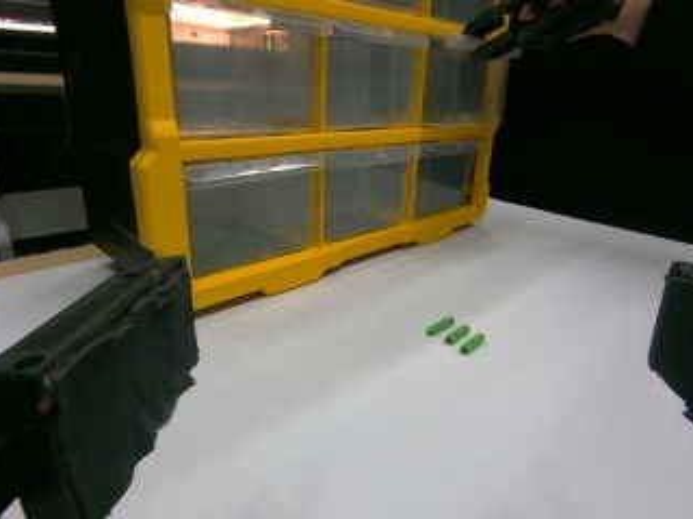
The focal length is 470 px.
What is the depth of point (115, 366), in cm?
7.1
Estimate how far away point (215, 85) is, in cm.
30.0
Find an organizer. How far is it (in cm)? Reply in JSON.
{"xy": [317, 117], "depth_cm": 36.6}
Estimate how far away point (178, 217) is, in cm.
29.5
